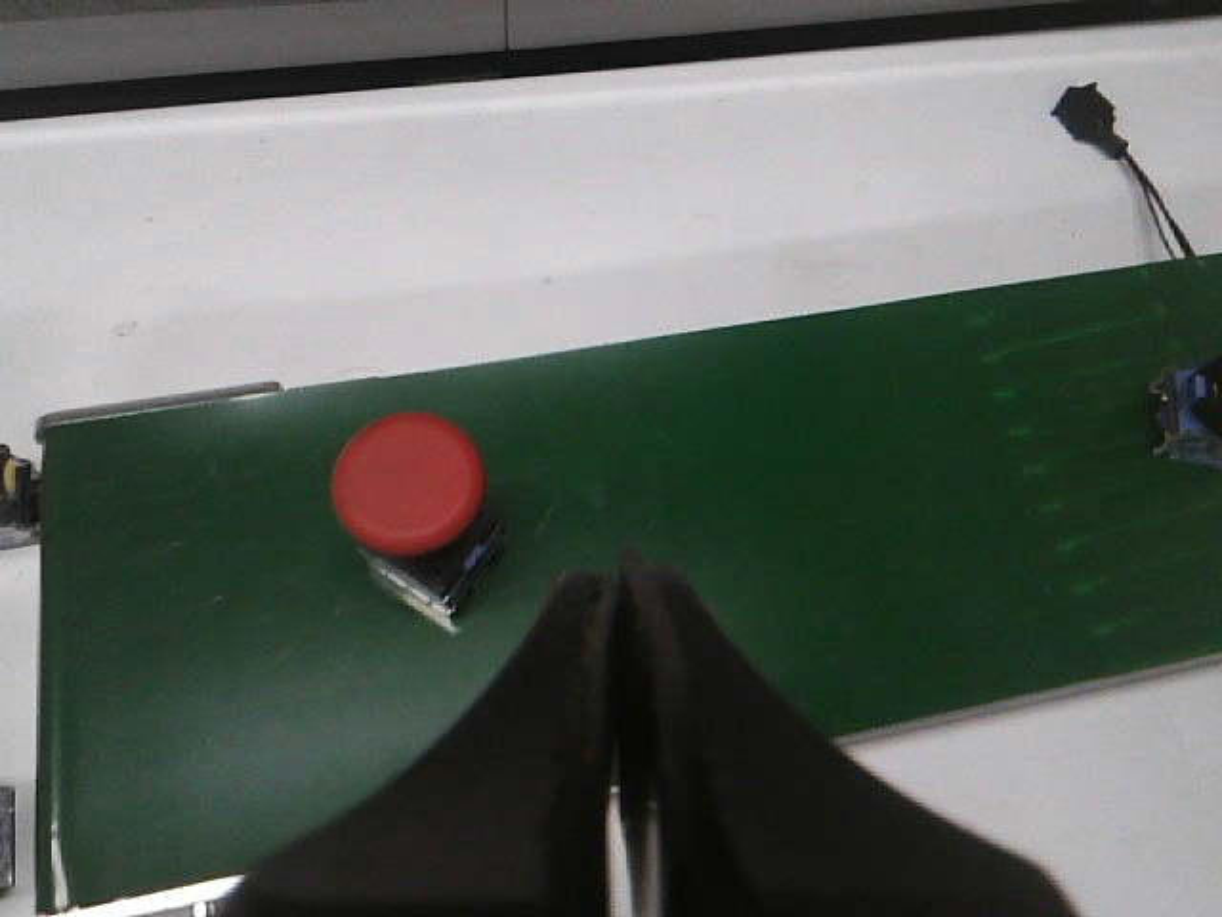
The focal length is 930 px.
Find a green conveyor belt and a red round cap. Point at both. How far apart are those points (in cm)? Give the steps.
Green conveyor belt: at (913, 501), depth: about 32.4 cm
Red round cap: at (409, 482), depth: about 24.2 cm
Gap across the image: about 15.7 cm
Depth gap = 32.4 - 24.2 = 8.2 cm
Straight-line distance = sqrt(gap across the image^2 + depth gap^2) = sqrt(15.7^2 + 8.2^2) = 17.7 cm
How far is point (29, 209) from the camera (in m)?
0.417
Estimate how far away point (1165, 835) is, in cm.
35.3
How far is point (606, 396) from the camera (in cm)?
33.1
